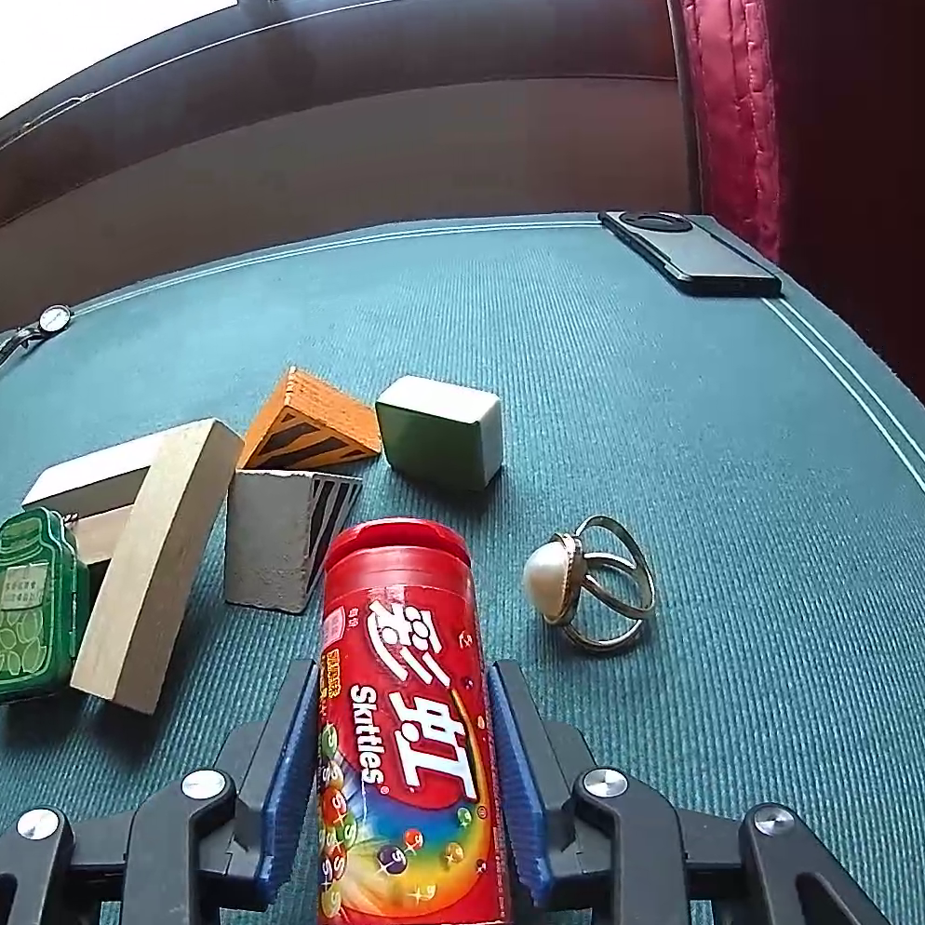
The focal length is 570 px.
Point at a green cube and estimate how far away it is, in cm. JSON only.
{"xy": [439, 432], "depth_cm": 18.7}
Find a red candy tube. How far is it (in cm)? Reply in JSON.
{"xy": [408, 781], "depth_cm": 9.2}
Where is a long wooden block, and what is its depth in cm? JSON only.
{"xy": [154, 562], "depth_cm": 14.9}
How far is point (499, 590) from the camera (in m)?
0.17
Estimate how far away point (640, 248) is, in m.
0.34
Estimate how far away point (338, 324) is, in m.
0.31
